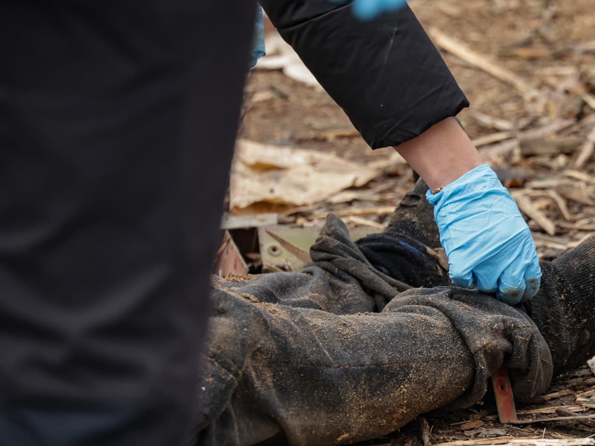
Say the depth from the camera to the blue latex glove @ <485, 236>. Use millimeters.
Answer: ~1021 mm.
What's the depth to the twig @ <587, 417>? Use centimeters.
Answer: ~96.3 cm.
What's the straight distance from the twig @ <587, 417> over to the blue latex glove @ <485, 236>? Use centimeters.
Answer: ~17.2 cm.
